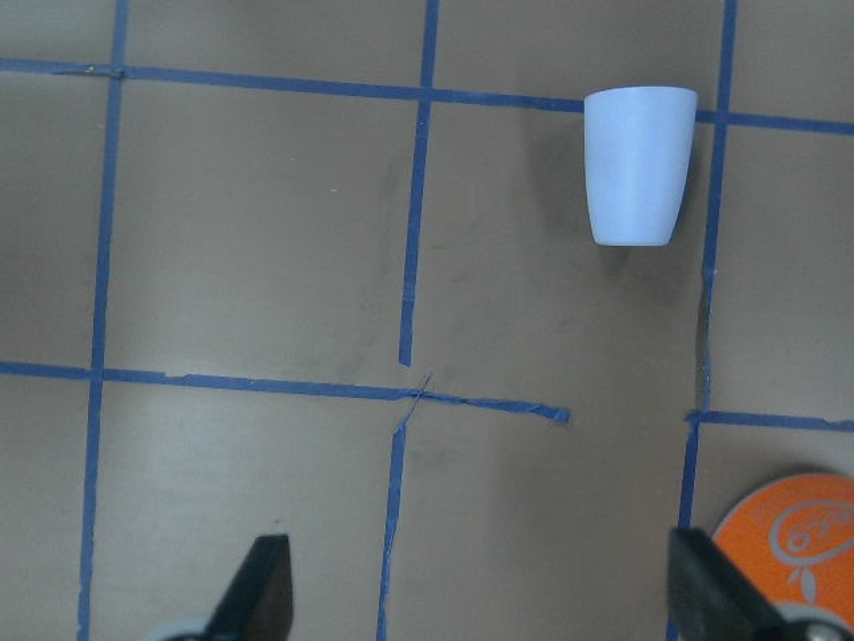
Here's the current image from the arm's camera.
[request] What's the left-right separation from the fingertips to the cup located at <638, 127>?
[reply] That's 12.9 cm right.
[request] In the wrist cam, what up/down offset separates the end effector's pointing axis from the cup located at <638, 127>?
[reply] Move 16.3 cm up.
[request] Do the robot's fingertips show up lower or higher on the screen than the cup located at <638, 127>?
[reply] In the shot, the robot's fingertips appear lower than the cup located at <638, 127>.
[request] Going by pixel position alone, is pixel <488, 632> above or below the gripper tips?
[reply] In the frame, pixel <488, 632> is below the gripper tips.
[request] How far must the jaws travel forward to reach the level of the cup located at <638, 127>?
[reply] Something like 28.4 cm.
